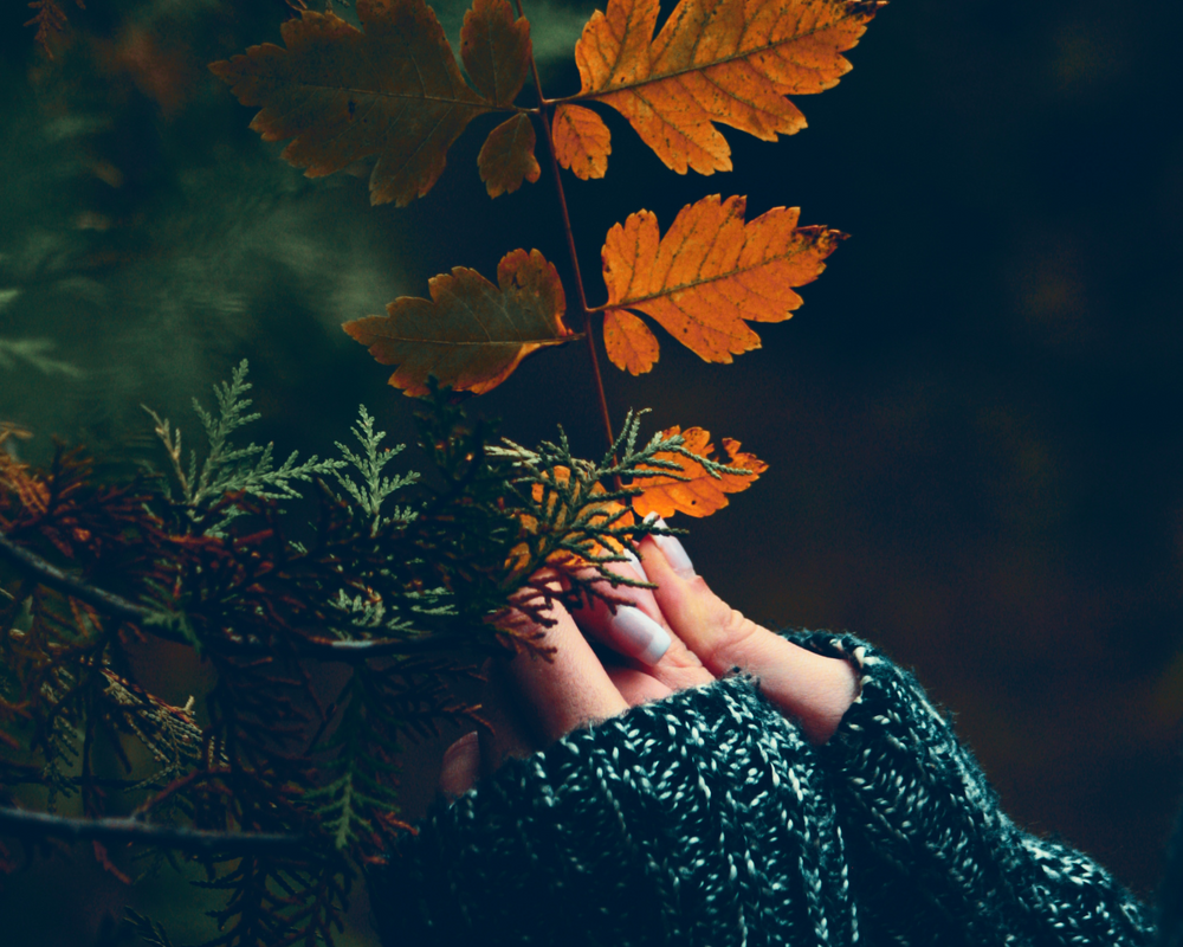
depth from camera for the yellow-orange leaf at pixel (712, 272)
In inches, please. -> ~8.6 inches
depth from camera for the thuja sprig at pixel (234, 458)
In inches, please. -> ~8.1 inches
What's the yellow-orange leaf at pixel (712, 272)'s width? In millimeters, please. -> ~41 millimeters
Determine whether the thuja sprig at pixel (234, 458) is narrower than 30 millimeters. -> No
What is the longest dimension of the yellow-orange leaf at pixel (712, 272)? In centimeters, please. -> ~6.2 centimeters
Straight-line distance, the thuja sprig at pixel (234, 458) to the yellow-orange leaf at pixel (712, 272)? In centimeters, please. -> ~12.6 centimeters
